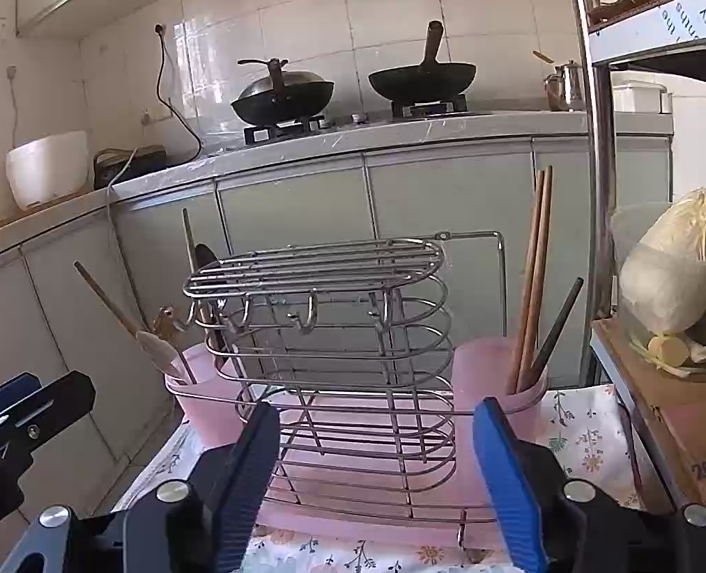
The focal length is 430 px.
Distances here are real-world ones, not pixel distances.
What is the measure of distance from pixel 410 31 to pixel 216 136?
822 millimetres

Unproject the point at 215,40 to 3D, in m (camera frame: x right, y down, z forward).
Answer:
(-0.540, -0.942, 1.395)

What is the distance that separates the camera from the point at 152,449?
3.748ft

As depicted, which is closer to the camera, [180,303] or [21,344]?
[21,344]

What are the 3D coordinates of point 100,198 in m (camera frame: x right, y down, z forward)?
(-0.725, -0.255, 1.059)

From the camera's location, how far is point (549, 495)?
0.072 meters

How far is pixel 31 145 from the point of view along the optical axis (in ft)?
3.396

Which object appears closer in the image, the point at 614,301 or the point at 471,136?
the point at 614,301

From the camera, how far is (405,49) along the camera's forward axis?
131.9cm

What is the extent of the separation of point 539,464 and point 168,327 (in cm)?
27.8

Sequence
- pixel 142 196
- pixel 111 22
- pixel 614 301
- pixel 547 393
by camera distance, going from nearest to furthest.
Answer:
pixel 547 393 < pixel 614 301 < pixel 142 196 < pixel 111 22

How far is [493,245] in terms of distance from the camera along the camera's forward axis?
985 millimetres

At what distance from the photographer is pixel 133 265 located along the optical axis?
1.175 m

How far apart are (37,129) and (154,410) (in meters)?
1.191

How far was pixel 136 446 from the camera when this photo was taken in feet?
3.706

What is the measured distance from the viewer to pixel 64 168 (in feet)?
3.687

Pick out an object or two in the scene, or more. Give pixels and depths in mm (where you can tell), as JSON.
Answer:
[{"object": "wire utensil rack", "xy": [333, 360]}, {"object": "metal shelf post", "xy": [591, 117], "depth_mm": 450}]

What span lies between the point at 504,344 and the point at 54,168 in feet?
4.628
